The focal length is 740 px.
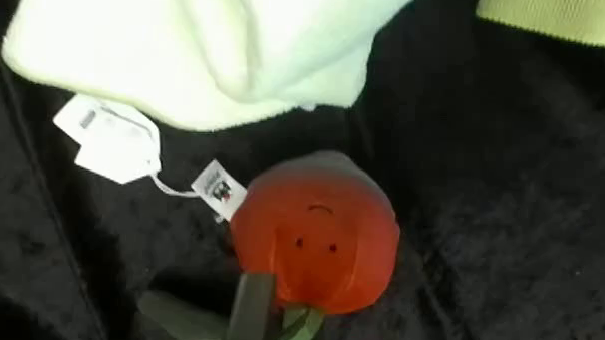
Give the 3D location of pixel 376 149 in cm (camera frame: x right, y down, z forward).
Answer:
(3.9, -1.0, 38.5)

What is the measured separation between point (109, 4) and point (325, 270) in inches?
5.68

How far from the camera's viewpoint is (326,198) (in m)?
0.333

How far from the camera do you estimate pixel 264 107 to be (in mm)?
319

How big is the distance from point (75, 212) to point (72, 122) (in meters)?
0.048

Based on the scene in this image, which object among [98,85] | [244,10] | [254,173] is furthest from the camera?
[254,173]

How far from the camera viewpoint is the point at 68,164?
0.379 metres

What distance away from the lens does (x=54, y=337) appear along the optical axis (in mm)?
408

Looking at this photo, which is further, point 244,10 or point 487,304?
point 487,304

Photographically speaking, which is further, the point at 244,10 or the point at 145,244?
the point at 145,244

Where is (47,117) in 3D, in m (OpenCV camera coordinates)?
(-0.125, -0.025, 0.370)

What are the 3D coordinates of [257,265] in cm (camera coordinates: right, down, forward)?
(-2.1, 4.4, 34.1)

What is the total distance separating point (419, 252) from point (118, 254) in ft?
0.537

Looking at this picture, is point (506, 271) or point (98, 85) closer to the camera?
point (98, 85)

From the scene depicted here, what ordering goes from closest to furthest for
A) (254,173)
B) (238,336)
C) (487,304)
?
(238,336) → (254,173) → (487,304)

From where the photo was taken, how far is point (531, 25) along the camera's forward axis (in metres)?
0.347

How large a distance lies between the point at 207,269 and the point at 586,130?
21.7 cm

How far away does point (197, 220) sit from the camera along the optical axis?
1.289ft

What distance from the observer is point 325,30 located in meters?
0.269

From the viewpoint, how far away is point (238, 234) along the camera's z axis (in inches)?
13.96

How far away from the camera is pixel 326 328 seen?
421 mm

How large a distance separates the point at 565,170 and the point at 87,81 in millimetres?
248

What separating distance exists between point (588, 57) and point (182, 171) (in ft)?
0.711
